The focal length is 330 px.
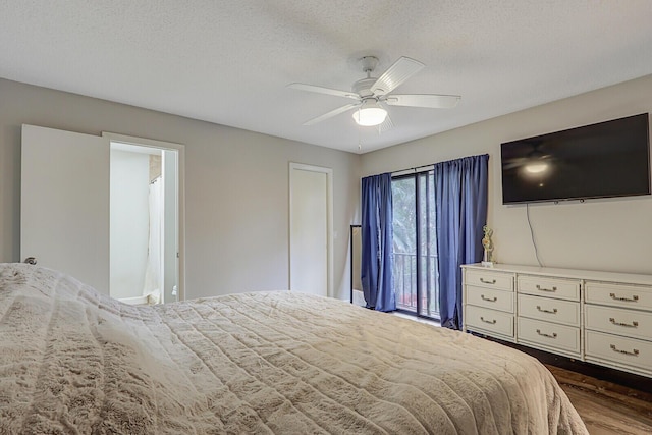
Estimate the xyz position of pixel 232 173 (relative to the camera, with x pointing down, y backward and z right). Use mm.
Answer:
(-545, -4070, -1160)

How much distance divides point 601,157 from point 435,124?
1.66 meters

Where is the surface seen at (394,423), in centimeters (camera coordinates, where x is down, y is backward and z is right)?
(57, -91, 19)

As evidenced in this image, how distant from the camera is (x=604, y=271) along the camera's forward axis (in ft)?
9.64

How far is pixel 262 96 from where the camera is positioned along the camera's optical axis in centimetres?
310

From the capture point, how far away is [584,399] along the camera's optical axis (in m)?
2.44

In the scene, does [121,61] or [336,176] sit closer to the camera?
[121,61]

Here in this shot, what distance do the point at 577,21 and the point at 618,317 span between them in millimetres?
2158

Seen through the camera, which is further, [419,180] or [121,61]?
[419,180]

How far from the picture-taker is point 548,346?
2.92 m

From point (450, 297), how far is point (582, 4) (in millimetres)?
3132

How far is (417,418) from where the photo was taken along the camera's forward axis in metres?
0.95

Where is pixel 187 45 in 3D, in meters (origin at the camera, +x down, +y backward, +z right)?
(-1.17, -2.22, -0.94)

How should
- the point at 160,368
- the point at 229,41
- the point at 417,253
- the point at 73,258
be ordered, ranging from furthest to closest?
the point at 417,253
the point at 73,258
the point at 229,41
the point at 160,368

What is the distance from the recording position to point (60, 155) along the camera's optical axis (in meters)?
2.84

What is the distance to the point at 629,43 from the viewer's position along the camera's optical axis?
224 cm

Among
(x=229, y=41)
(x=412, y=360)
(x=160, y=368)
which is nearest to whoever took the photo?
(x=160, y=368)

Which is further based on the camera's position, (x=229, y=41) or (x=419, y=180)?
(x=419, y=180)

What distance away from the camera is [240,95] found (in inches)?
121

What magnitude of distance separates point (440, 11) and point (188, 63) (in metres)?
1.79

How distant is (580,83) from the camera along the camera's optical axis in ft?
9.40

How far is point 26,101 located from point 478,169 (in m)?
4.52

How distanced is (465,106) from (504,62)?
2.95 feet
